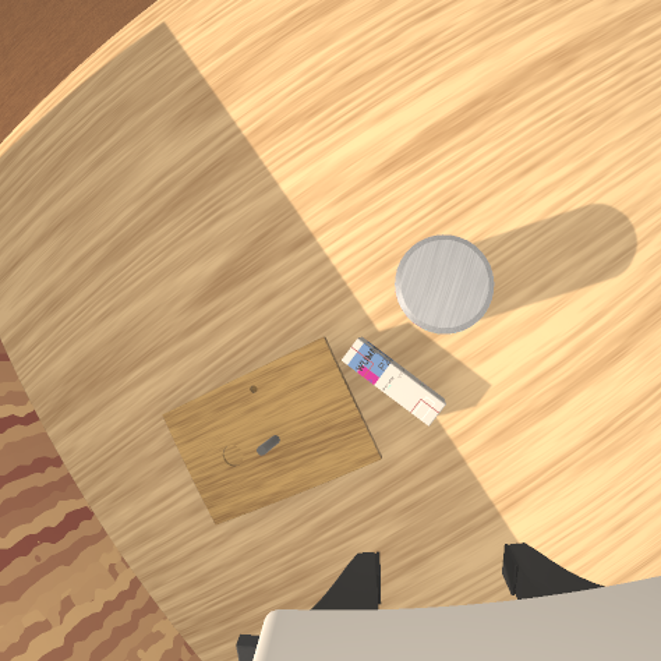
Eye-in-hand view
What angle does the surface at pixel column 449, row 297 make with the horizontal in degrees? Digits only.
0
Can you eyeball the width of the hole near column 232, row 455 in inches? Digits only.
0.8
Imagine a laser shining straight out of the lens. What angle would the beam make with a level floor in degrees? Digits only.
80
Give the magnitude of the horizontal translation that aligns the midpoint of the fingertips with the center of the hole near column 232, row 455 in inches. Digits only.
7.3
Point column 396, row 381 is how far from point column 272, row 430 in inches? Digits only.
5.0
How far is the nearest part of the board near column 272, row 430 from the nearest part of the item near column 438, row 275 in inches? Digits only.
2.9
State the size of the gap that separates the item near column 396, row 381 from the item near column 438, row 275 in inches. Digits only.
1.5
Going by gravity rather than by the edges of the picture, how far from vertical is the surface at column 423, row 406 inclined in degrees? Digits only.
90
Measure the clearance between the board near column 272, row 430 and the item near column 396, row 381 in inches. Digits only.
0.4
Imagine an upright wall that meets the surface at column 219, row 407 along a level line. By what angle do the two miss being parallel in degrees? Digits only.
90
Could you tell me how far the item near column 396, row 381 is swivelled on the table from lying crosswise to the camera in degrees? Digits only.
37
